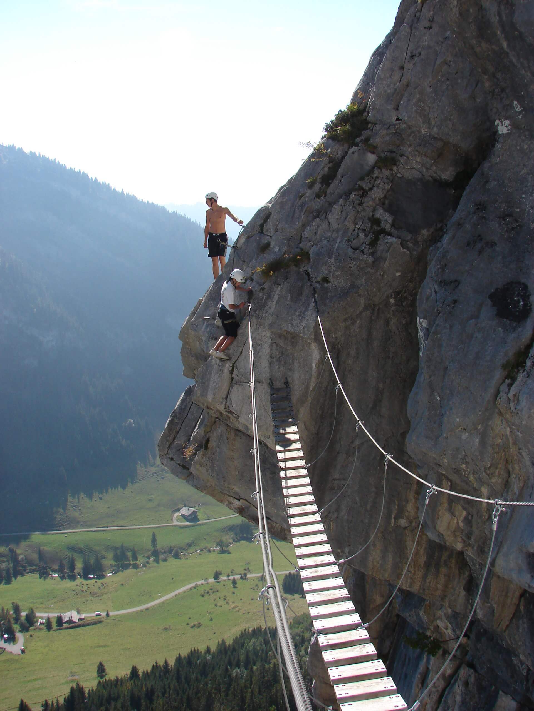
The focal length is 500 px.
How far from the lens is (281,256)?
17500mm

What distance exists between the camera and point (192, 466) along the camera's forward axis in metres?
19.3

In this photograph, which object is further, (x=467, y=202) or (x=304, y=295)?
(x=304, y=295)

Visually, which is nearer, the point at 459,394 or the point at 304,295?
the point at 459,394

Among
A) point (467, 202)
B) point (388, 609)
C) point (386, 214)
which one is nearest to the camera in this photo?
point (467, 202)

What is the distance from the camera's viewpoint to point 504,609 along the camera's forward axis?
12.6 metres

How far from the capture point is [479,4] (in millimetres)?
12570

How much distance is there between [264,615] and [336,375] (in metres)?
6.39

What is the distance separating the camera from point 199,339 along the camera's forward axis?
19594 mm

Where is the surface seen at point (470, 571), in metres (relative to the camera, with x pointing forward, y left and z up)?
(14.73, -6.03, -6.42)

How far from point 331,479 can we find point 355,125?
1193 centimetres

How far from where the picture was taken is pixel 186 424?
803 inches

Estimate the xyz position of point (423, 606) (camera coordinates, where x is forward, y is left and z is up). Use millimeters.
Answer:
(17906, -5621, -9035)

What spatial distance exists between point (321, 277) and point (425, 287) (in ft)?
11.9

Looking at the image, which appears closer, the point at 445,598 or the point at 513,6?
the point at 513,6

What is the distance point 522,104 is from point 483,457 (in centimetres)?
892

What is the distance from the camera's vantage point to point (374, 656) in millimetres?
8023

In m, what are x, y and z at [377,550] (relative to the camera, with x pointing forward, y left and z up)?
(15.82, -3.52, -6.20)

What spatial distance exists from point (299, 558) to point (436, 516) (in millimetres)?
4626

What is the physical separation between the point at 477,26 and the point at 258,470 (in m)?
12.5

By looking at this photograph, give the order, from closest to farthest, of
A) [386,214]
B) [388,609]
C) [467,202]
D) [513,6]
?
[513,6]
[467,202]
[386,214]
[388,609]

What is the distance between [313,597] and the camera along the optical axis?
9.42 metres

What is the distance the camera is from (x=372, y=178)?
640 inches
